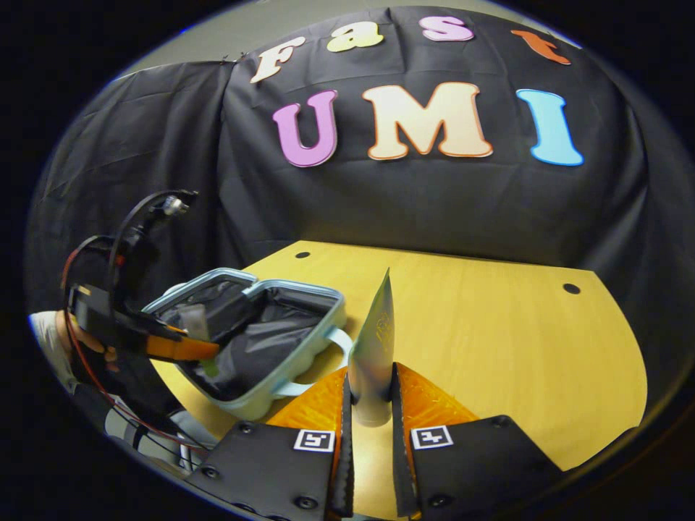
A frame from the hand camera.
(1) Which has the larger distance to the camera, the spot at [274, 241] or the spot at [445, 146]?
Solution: The spot at [274, 241]
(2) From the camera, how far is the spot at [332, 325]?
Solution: Around 38.8 cm
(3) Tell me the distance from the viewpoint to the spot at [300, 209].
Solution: Around 88.3 cm
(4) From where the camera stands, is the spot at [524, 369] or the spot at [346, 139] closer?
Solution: The spot at [524, 369]
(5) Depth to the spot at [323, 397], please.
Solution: Around 9.8 cm
